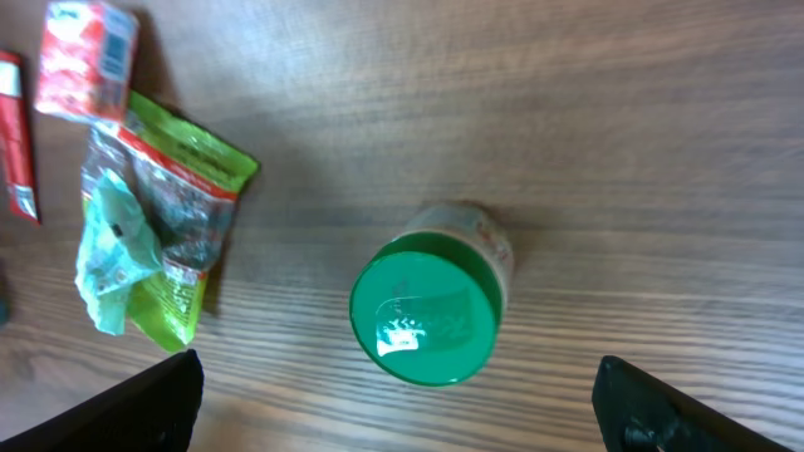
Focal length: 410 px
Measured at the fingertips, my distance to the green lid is 7.2 cm.
